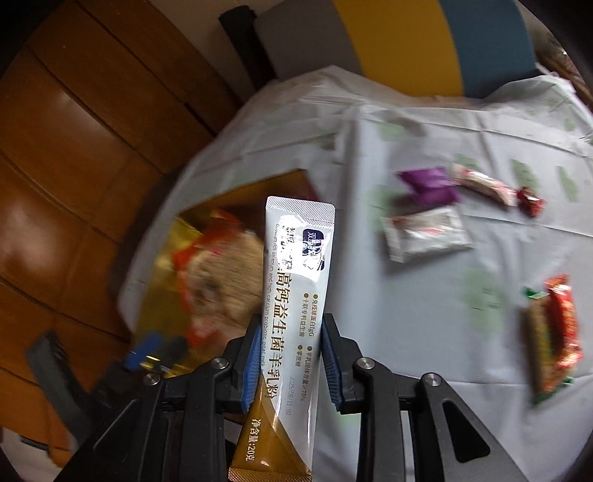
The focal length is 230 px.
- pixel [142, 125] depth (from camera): 75 cm
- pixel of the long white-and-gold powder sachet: [292, 296]
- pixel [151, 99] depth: 74 cm
